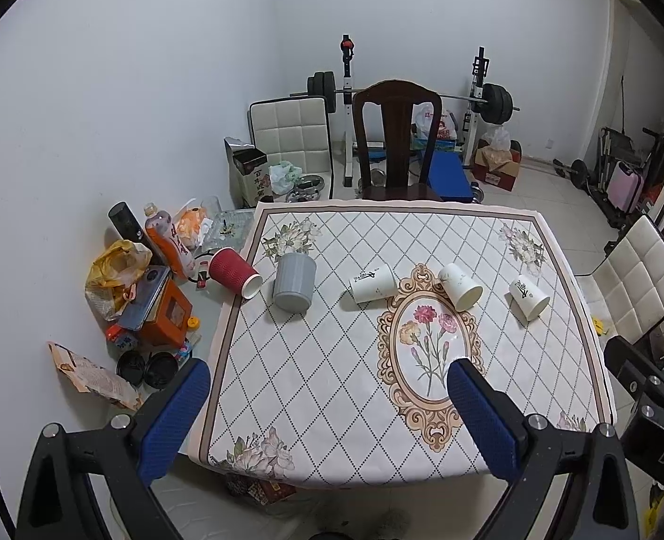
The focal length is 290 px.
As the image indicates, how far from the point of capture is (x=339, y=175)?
214.5 centimetres

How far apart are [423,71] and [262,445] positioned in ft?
7.920

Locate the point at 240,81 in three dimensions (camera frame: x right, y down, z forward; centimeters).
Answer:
(-43.8, -91.4, 113.2)

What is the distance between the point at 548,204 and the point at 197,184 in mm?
2472

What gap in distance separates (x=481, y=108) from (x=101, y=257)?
91.39 inches

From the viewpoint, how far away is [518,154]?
1.846 meters

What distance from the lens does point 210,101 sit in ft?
2.979

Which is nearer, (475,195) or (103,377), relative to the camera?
(103,377)

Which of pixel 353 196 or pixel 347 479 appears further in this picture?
pixel 353 196

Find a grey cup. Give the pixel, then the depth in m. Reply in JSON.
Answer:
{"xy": [294, 281], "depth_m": 0.553}

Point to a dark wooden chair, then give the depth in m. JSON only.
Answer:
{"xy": [395, 140], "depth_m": 1.217}

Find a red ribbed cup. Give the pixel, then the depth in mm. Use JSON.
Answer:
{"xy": [234, 272], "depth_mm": 588}

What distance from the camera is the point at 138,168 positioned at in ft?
1.963

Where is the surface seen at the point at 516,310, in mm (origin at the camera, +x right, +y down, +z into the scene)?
(416, 90, 549)

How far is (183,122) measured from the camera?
0.766 metres

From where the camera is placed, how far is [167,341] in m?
0.522

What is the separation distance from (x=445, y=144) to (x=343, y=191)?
2.825 ft

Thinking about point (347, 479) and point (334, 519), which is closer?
point (347, 479)

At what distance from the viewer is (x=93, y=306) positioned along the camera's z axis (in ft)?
1.529

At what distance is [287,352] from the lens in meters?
0.535
